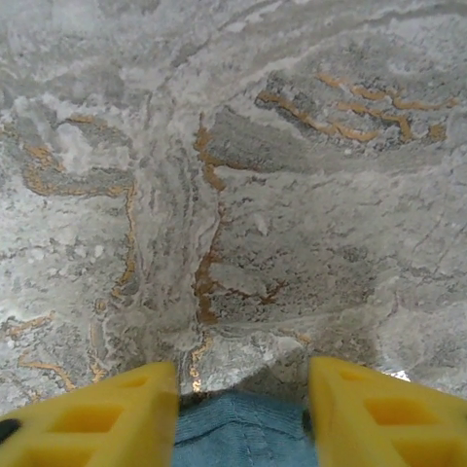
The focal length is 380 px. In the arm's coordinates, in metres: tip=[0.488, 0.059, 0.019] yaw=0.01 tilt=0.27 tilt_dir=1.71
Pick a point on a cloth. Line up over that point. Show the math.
Cloth: pixel (233, 430)
Going straight down, the gripper lands at: (243, 375)
Gap right in the image: about -0.002 m
Gap up in the image: about -0.015 m
Image right, in the arm's axes = (cos(yaw), sin(yaw)) = (cos(0.01), sin(0.01)) = (1.000, 0.010)
Image up, in the arm's axes = (-sin(yaw), cos(yaw)) = (-0.010, 1.000)
Move = gap right * image right + gap up * image up = -0.002 * (1.000, 0.010) + (-0.015) * (-0.010, 1.000) = (-0.002, -0.015) m
Target = tip + move = (0.488, 0.059) + (-0.002, -0.015) = (0.486, 0.044) m
Length of the move = sqrt((-0.002)^2 + (-0.015)^2) = 0.015 m
Lined up before the move (within 0.02 m)? 0.015 < 0.02, so yes
